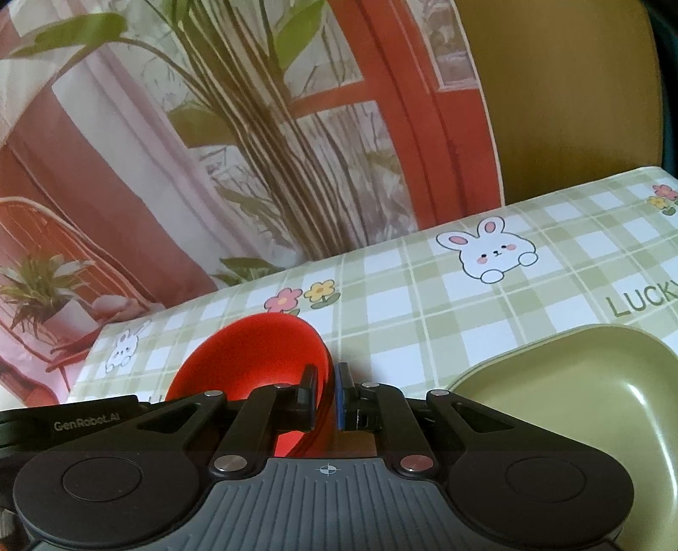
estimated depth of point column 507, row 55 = 8.3 in
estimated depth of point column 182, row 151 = 11.4 in
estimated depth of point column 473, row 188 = 12.2 in
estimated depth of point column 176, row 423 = 2.9 in
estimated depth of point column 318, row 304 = 11.6 in
